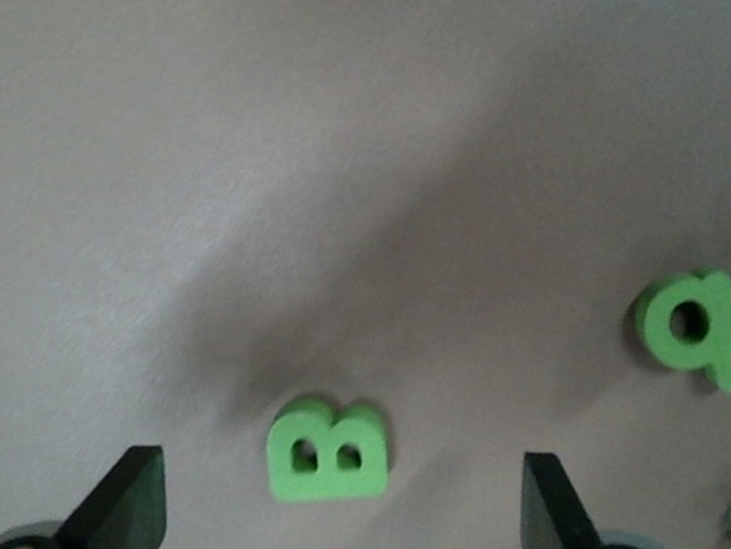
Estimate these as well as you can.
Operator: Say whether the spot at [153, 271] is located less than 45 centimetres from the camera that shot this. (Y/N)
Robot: Y
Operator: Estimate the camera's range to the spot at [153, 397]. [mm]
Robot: 189 millimetres
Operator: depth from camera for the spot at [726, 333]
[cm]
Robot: 17.5 centimetres
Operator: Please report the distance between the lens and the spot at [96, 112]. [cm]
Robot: 17.5 centimetres
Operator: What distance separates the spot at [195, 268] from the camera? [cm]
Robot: 18.2 centimetres
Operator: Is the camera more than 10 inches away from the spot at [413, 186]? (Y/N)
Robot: N
